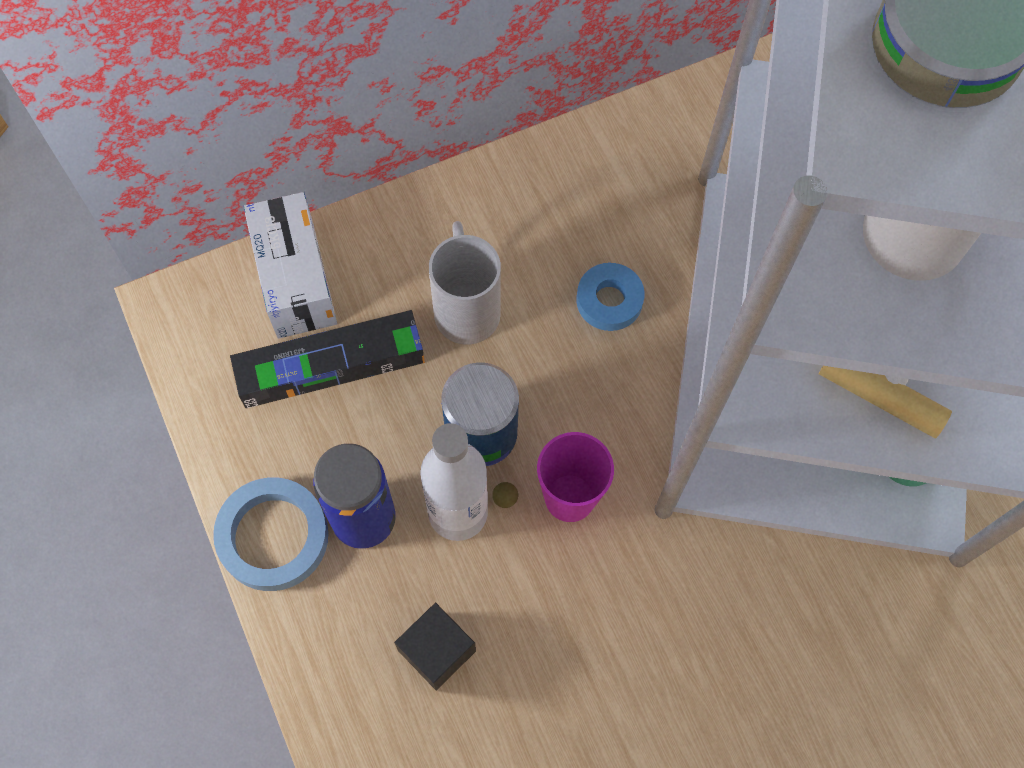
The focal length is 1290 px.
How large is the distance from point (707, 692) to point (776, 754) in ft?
0.278

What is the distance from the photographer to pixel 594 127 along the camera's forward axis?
1.459m

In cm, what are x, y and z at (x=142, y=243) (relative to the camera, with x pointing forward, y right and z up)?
(169.0, -48.5, 18.4)

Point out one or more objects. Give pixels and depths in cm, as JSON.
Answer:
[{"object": "cube", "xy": [435, 646], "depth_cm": 119.8}, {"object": "box", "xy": [327, 359], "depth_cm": 131.3}]

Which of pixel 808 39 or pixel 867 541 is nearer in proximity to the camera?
pixel 808 39

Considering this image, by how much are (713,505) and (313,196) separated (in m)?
0.775

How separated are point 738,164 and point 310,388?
489mm

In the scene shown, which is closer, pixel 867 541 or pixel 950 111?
pixel 950 111

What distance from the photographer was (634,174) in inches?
56.61

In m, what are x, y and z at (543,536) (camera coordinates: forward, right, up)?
(1.291, 0.032, -0.153)

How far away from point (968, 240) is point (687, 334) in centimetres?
51.4

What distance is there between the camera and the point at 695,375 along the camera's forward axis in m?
1.335

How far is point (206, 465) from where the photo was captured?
1313 mm

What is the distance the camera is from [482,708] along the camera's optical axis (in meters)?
1.230

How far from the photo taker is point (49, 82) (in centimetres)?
134.3

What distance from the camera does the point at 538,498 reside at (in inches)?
51.35

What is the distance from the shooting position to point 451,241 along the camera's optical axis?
4.204ft

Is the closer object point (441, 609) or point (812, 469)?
point (441, 609)
